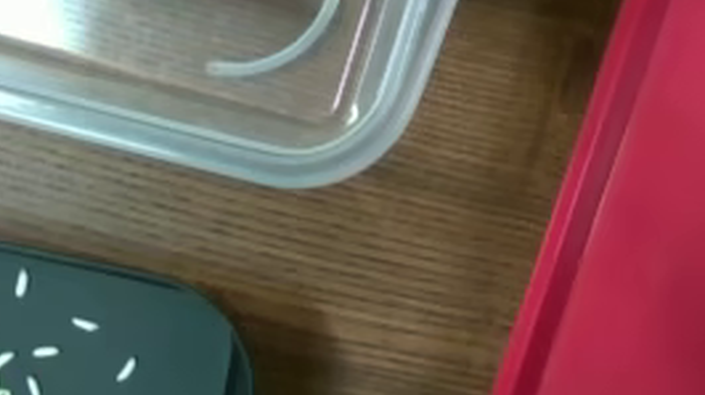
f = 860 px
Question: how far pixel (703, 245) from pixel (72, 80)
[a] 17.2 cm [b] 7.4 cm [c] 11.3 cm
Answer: a

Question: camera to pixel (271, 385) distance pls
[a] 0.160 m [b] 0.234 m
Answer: b

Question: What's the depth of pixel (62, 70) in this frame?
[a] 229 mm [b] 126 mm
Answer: a

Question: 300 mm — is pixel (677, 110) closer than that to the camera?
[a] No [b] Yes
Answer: b

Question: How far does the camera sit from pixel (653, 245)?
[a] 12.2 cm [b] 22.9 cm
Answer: b

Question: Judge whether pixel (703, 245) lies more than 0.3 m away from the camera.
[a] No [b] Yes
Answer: a

